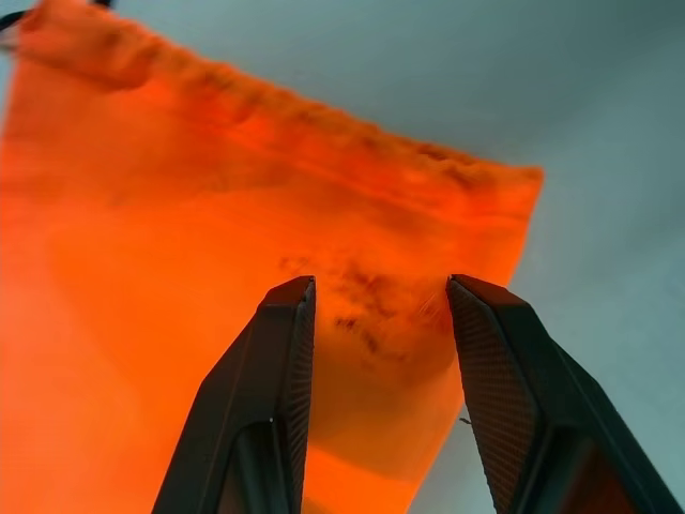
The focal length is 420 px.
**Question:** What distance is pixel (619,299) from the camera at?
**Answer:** approx. 10.2 cm

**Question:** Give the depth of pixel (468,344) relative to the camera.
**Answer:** approx. 8.8 cm

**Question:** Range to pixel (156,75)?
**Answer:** approx. 11.6 cm

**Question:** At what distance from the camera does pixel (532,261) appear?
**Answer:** approx. 10.0 cm

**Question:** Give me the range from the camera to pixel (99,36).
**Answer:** approx. 11.6 cm

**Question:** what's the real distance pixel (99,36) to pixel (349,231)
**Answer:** approx. 8.9 cm

